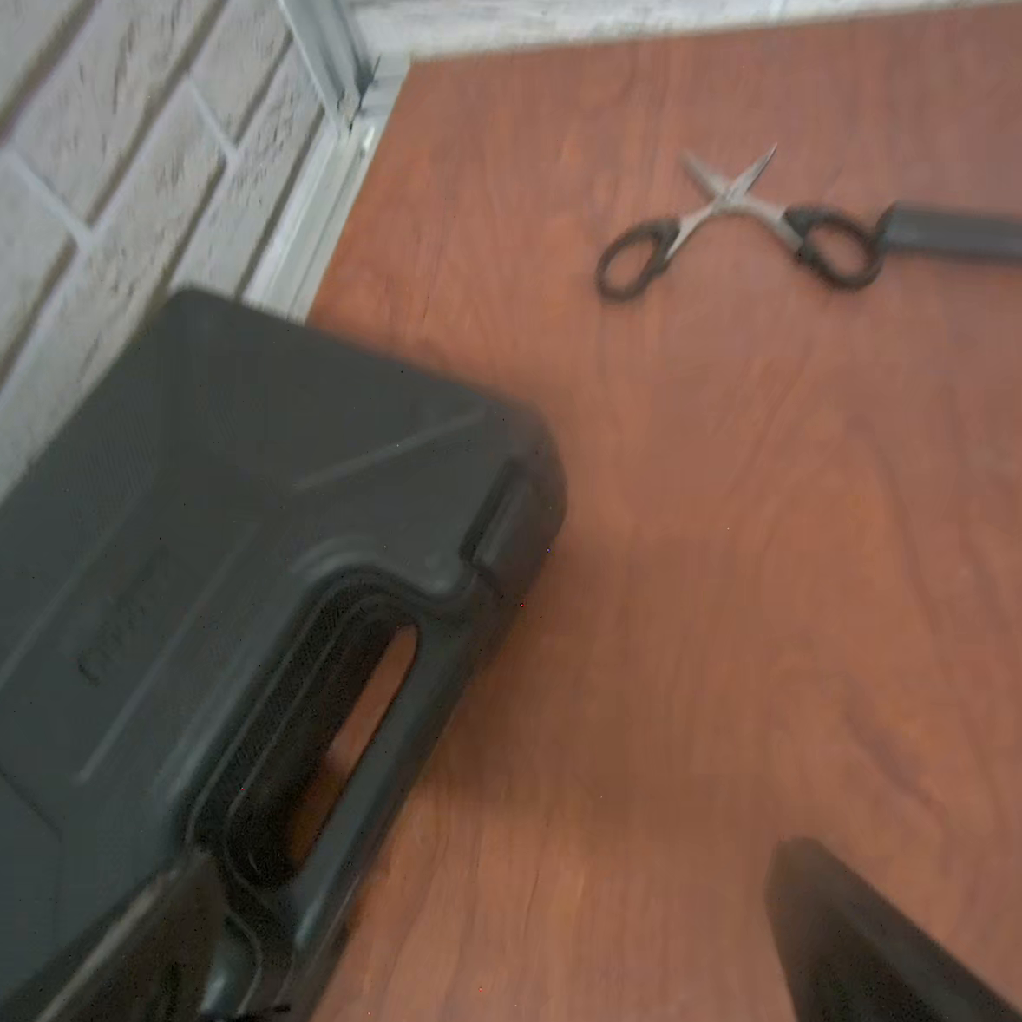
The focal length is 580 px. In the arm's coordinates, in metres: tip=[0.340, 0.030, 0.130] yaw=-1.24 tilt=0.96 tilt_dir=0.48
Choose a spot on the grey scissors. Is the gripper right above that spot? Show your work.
Grey scissors: pixel (794, 221)
Where the gripper would land: (572, 848)
Error right in the image ≈ 0.118 m
Error up in the image ≈ 0.242 m
Image right, in the arm's axes = (cos(yaw), sin(yaw)) = (cos(-1.24), sin(-1.24)) = (0.325, -0.946)
Image up, in the arm's axes = (-sin(yaw), cos(yaw)) = (0.946, 0.325)
Move = error right × image right + error up × image up = 0.118 × (0.325, -0.946) + 0.242 × (0.946, 0.325) = (0.267, -0.033) m
Target = tip + move = (0.340, 0.030) + (0.267, -0.033) = (0.607, -0.003) m
Distance to move = √(0.267² + (-0.033)²) = 0.269 m
Lined up (within 0.02 m)? 0.269 ≥ 0.02, so no
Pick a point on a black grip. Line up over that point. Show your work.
Black grip: pixel (915, 228)
Where the gripper would land: (572, 848)
Error right in the image ≈ 0.161 m
Error up in the image ≈ 0.220 m
Image right, in the arm's axes = (cos(yaw), sin(yaw)) = (cos(-1.24), sin(-1.24)) = (0.325, -0.946)
Image up, in the arm's axes = (-sin(yaw), cos(yaw)) = (0.946, 0.325)
Move = error right × image right + error up × image up = 0.161 × (0.325, -0.946) + 0.220 × (0.946, 0.325) = (0.260, -0.081) m
Target = tip + move = (0.340, 0.030) + (0.260, -0.081) = (0.600, -0.051) m
Distance to move = √(0.260² + (-0.081)²) = 0.272 m
Lined up to begin with (within 0.02 m)? 0.272 ≥ 0.02, so no
